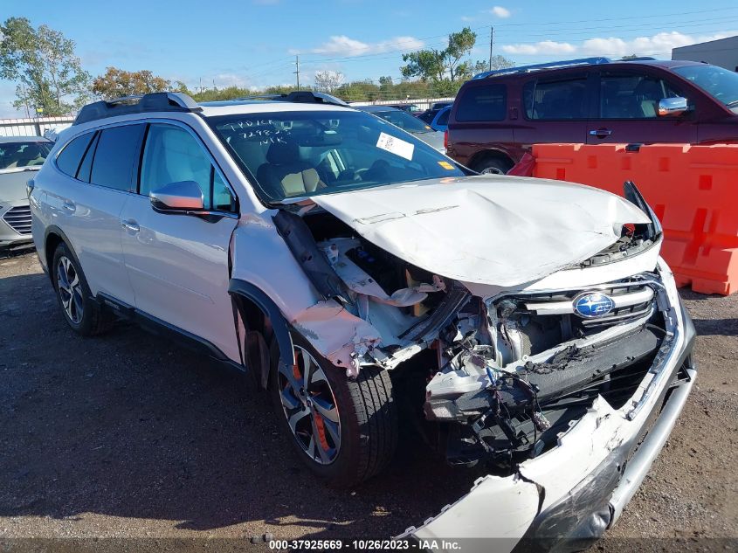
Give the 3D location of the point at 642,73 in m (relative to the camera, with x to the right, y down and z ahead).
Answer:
(3.27, -2.42, 7.31)

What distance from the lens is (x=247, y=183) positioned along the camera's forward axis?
327 cm

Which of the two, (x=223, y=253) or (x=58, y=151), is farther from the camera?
(x=58, y=151)

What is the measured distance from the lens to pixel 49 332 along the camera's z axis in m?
5.61

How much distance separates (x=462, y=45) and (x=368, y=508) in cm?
5939

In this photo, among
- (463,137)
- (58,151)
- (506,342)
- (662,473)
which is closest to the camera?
(506,342)

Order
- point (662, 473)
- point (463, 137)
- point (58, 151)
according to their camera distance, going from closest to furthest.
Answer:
1. point (662, 473)
2. point (58, 151)
3. point (463, 137)

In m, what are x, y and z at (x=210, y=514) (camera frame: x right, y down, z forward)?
(-0.75, 1.12, 2.88)

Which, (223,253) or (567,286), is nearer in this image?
(567,286)

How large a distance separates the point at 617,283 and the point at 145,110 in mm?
3246

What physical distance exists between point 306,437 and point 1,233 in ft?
25.3

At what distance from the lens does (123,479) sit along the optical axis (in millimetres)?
3217

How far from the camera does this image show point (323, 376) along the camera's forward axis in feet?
8.96

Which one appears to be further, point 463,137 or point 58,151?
point 463,137

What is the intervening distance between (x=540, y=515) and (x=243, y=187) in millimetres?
2148

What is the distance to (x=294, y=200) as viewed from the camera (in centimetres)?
323

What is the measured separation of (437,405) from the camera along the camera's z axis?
7.47 ft

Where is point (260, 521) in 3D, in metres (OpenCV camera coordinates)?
(-0.50, 1.13, 2.80)

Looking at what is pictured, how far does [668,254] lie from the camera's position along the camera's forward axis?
18.1ft

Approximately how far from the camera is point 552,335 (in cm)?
265

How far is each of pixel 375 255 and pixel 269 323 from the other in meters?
0.67

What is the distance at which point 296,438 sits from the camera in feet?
10.0

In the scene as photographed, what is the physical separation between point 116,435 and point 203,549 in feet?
4.36
